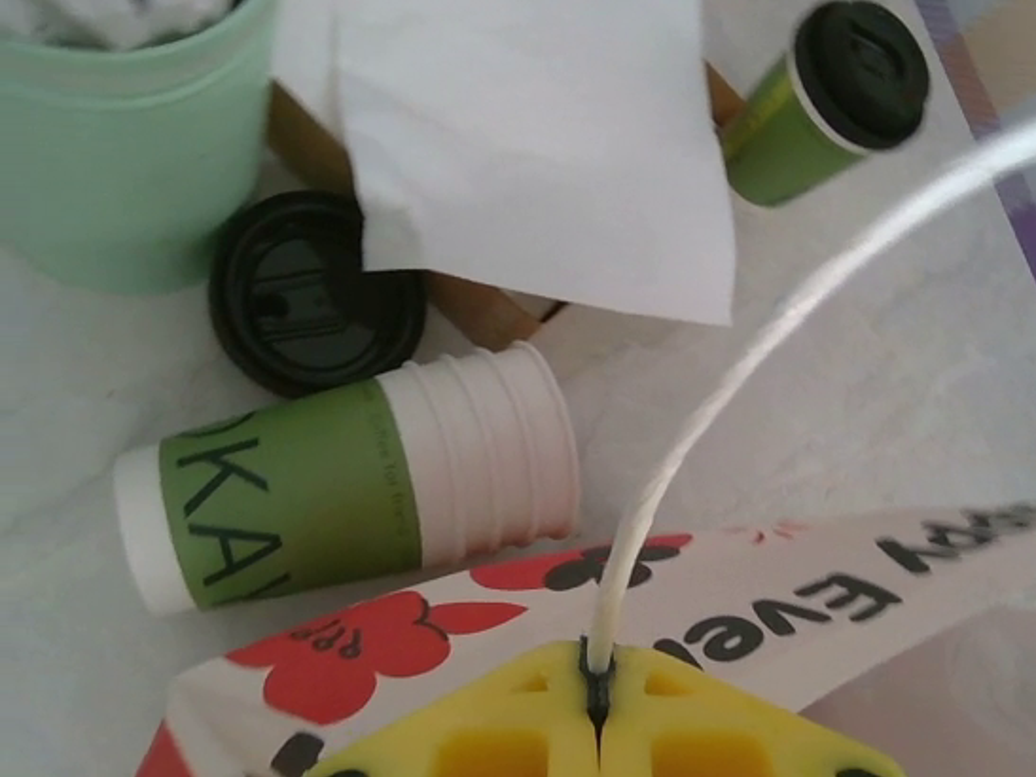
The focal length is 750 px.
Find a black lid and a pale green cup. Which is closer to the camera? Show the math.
Black lid: at (860, 63), depth ≈ 38.3 cm
Pale green cup: at (133, 148), depth ≈ 22.6 cm
Compare the depths: 22.6 < 38.3
Closer: pale green cup
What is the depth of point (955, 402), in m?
0.537
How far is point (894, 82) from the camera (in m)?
0.391
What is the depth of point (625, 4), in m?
0.415
